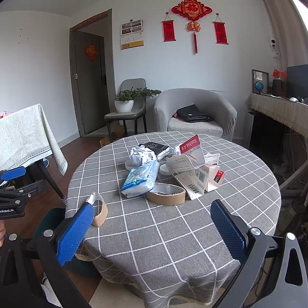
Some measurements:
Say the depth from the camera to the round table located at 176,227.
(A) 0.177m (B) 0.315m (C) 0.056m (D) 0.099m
A
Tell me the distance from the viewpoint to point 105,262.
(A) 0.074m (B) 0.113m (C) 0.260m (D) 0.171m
D
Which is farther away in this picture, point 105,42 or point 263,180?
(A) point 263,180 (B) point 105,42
B
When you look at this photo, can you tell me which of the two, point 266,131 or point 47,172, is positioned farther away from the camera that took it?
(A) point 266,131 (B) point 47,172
A
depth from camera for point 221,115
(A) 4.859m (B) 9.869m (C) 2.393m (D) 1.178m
D
